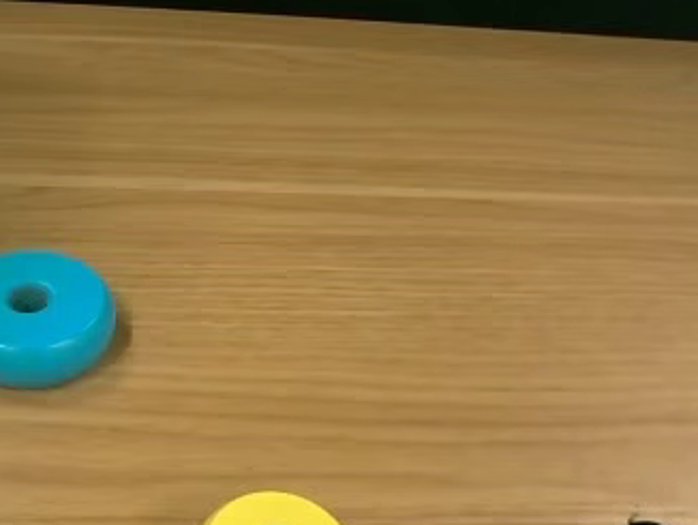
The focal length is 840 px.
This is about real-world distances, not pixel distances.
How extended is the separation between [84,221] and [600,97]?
35.9 centimetres

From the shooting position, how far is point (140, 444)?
0.277 meters

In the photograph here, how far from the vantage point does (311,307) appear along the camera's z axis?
1.158ft

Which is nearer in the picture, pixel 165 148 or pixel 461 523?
pixel 461 523

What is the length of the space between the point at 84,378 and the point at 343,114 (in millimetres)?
257

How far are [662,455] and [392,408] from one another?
99 mm

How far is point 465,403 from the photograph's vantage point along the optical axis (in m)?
0.325

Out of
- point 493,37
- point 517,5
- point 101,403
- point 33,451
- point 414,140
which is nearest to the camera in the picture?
point 33,451

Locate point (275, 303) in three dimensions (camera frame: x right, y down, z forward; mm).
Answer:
(-31, 17, 350)

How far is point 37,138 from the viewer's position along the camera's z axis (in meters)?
0.420

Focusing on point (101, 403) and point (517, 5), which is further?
point (517, 5)

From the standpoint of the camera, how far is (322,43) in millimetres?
575

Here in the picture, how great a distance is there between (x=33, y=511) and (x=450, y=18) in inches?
23.53

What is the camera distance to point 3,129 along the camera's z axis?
42.0 centimetres

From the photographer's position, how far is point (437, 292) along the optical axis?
0.377 m

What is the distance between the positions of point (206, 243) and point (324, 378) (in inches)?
3.65

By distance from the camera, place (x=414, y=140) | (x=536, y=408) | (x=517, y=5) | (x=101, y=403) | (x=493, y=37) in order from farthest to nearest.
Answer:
(x=517, y=5)
(x=493, y=37)
(x=414, y=140)
(x=536, y=408)
(x=101, y=403)

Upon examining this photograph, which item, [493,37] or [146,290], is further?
[493,37]

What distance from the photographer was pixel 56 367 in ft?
0.926

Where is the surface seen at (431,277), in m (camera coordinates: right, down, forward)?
(0.036, 0.007, 0.385)

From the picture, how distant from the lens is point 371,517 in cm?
27.4

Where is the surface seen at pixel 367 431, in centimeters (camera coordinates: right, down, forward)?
(0.6, 6.1, 30.3)

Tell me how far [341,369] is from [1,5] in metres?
0.393
